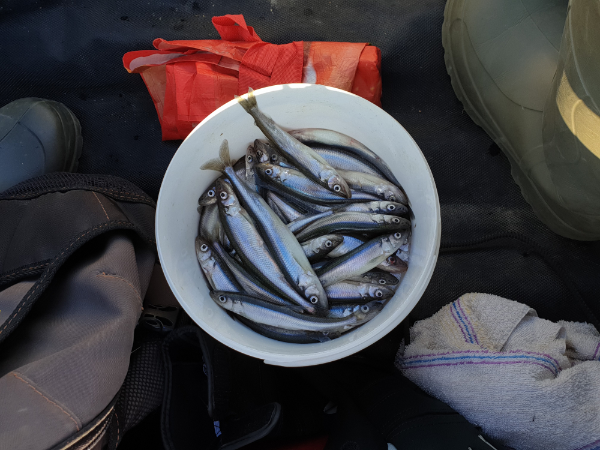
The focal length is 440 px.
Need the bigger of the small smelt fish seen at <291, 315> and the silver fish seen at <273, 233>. The silver fish, in real size.
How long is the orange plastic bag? Estimated 27.3 cm.
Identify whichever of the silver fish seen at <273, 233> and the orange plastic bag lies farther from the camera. The orange plastic bag is further.
